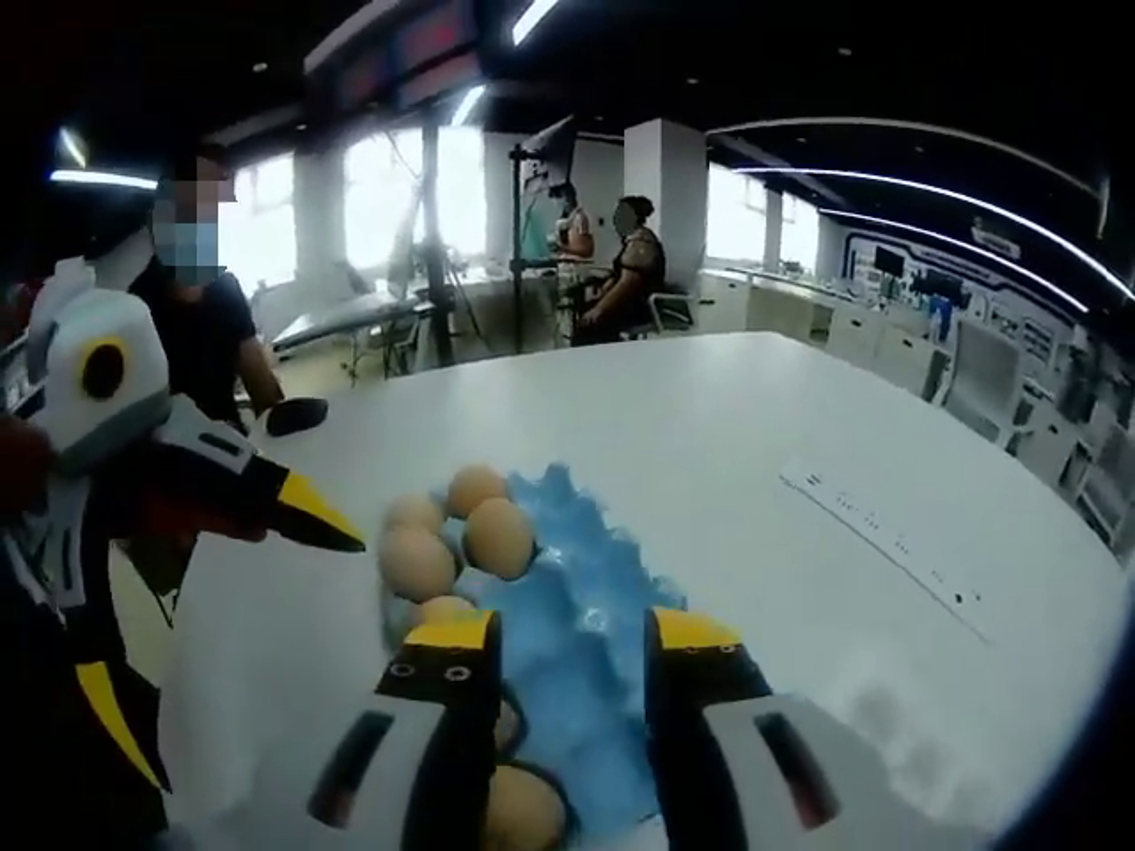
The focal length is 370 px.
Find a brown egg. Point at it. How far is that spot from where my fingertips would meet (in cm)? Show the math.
Where the fingertips would meet: at (603, 590), depth ≈ 12.8 cm
Brown egg: at (479, 483), depth ≈ 24.1 cm
Forward = object depth - fingertip depth = 24.1 - 12.8 = 11.3 cm
Right of the fingertips ≈ -7.3 cm
Down from the fingertips ≈ -2.6 cm
Distance = √(forward² + right² + down²) = √(11.3² + (-7.3)² + (-2.6)²) = 13.7 cm
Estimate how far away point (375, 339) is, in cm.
193.7
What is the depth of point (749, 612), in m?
0.203
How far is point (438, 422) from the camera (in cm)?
42.9
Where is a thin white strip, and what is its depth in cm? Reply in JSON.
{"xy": [774, 169], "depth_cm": 403.4}
